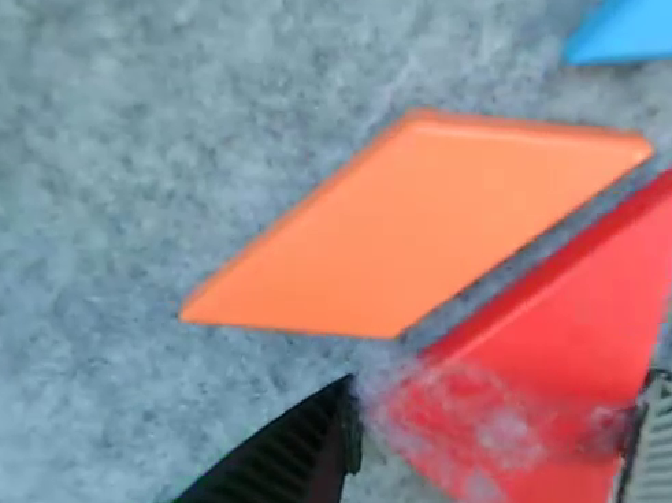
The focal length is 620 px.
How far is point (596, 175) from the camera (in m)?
0.09
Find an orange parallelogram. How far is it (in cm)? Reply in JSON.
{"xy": [423, 226], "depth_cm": 8.9}
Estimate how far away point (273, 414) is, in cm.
11.8
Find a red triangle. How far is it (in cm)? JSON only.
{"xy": [572, 315], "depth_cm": 10.0}
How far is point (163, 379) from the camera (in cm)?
11.3
